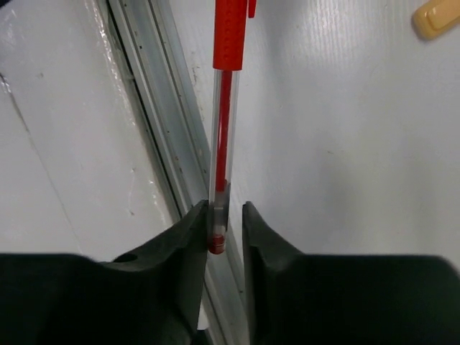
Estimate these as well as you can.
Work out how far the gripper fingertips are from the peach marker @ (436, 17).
0.190 meters.
